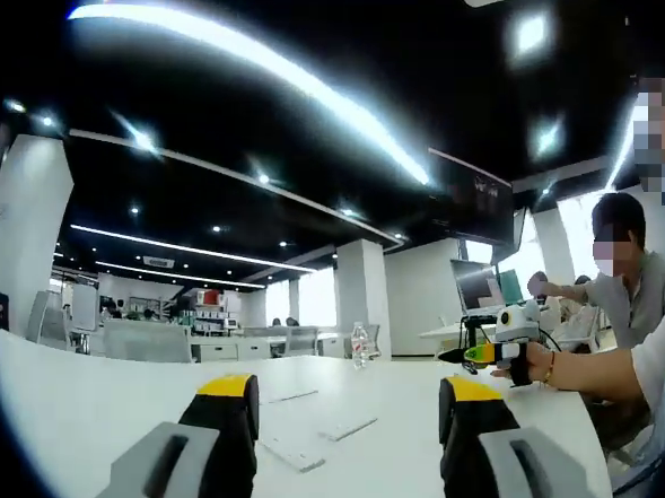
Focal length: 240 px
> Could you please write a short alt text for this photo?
A wide-angle view past two yellow-tipped gripper fingers shows flat white pieces on a table in an office, with people at the right.
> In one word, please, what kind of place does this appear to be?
Office
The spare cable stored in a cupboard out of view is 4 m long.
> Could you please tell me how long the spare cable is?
It is 4 m long.
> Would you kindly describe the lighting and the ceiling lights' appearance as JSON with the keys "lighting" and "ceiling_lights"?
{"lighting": "bright artificial light with daylight from windows", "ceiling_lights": "glaring and overexposed"}
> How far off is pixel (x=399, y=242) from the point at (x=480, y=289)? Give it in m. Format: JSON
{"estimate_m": 4.34}
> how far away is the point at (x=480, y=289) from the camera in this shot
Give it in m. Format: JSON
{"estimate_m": 0.86}
